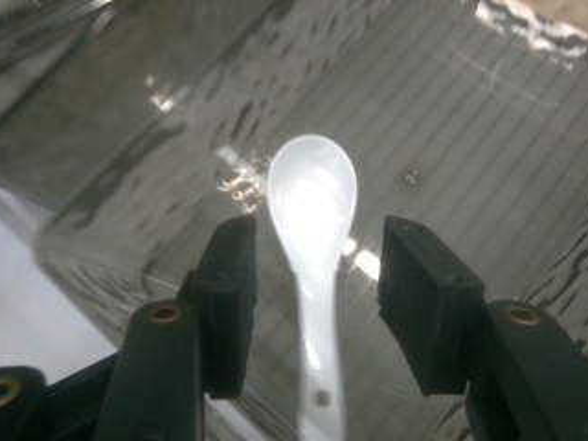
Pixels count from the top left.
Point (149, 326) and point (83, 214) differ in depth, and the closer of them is point (149, 326).
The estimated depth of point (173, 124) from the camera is 14.5 centimeters.
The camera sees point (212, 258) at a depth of 8.3 centimeters.
